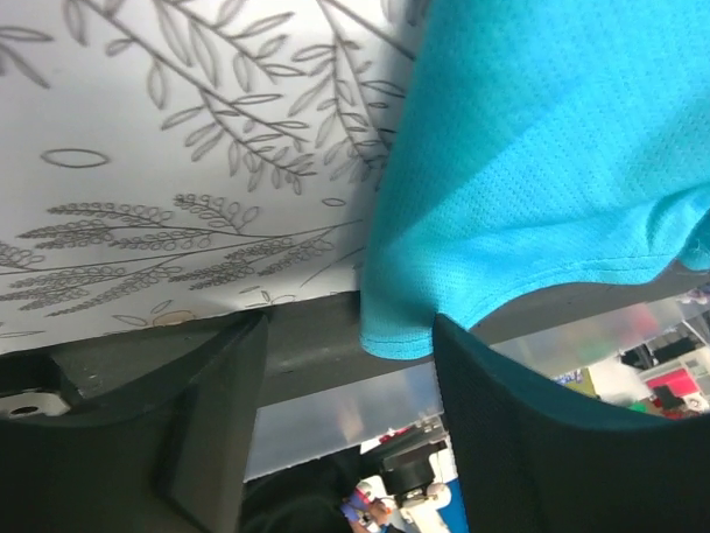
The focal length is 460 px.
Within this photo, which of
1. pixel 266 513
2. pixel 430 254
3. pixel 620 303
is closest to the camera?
pixel 430 254

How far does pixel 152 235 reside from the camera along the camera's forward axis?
0.084 m

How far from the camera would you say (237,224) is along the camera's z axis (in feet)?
0.297

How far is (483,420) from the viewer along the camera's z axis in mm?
88

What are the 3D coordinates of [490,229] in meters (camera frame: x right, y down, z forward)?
(0.033, -0.009, 0.113)

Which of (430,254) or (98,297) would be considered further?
(430,254)

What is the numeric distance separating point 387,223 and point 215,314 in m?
0.055

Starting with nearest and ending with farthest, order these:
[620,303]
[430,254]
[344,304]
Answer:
[430,254], [344,304], [620,303]

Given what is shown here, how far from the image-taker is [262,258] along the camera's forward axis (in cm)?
10.5

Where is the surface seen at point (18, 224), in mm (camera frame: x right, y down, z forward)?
(-53, -7, 70)

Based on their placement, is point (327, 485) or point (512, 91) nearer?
point (512, 91)

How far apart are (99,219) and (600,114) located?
3.65 inches

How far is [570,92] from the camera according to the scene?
3.00 inches

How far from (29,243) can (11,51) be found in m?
0.037

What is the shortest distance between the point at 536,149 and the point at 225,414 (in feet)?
0.282

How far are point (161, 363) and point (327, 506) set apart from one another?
30.93 inches

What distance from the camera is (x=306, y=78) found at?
66 mm

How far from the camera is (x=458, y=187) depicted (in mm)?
90

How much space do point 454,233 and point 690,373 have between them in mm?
1118

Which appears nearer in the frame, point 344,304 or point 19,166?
point 19,166

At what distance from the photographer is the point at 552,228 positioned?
5.19 inches

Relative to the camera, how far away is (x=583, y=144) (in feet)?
0.305

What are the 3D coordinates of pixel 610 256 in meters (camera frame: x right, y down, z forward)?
(0.088, -0.004, 0.157)
